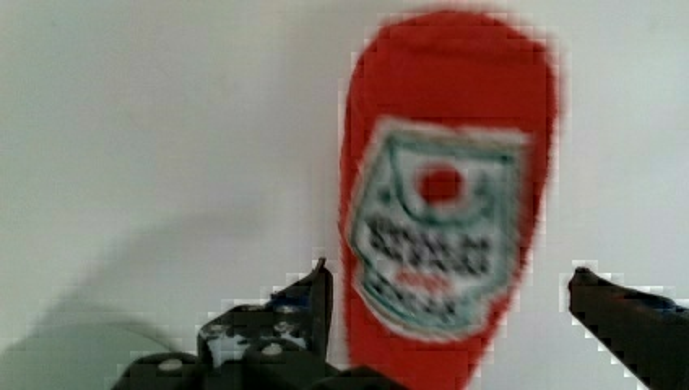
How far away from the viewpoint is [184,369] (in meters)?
0.094

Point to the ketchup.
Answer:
[447, 202]
